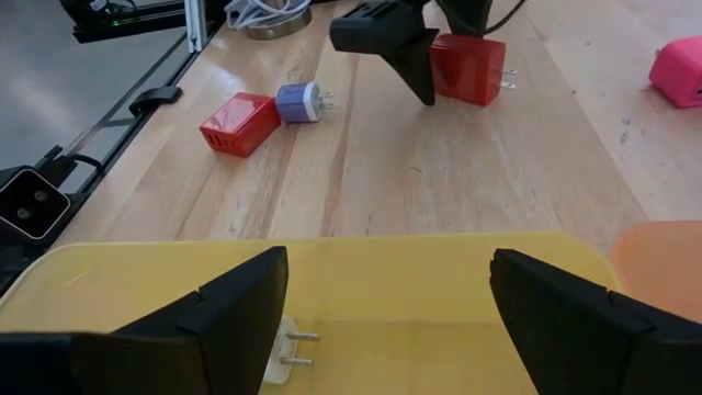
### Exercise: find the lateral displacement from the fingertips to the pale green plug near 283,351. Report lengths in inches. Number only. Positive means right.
-1.8

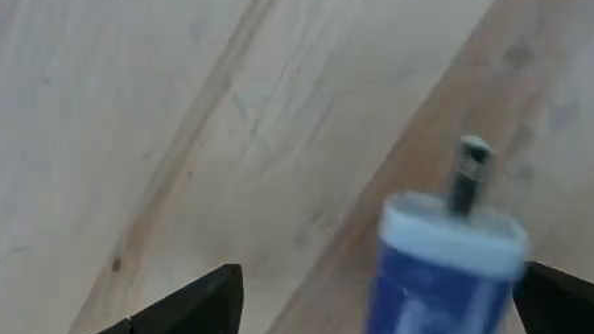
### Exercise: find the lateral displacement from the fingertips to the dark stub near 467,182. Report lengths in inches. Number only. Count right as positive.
+1.0

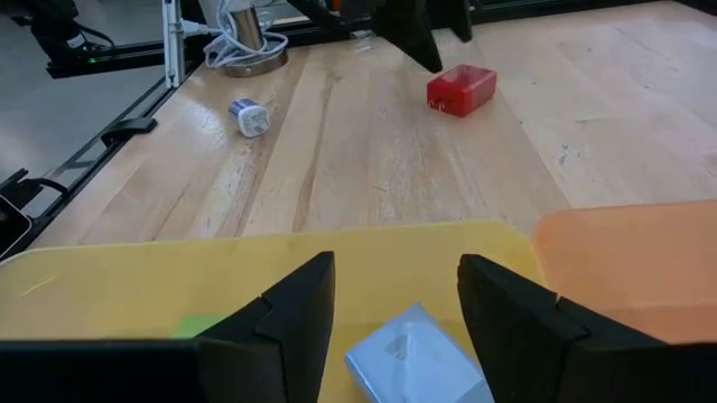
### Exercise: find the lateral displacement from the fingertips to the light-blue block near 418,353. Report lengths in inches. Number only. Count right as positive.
+0.6

